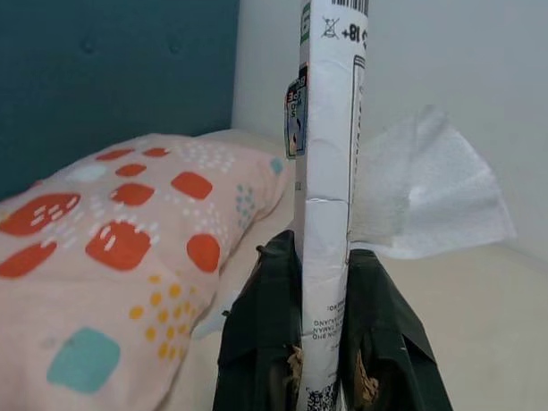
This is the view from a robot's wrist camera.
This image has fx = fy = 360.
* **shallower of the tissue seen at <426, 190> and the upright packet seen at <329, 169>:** the upright packet
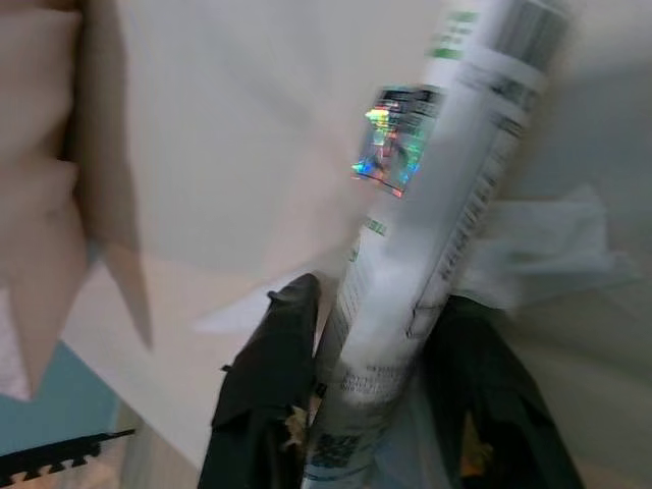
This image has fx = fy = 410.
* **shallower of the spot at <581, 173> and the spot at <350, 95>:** the spot at <581, 173>
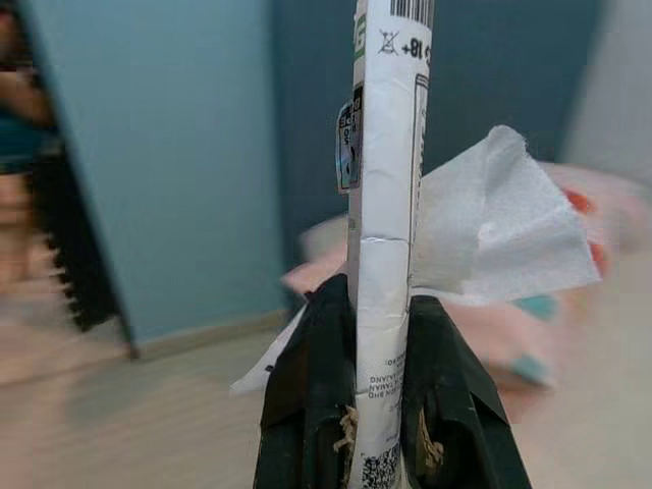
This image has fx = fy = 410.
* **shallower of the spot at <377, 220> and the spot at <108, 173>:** the spot at <377, 220>
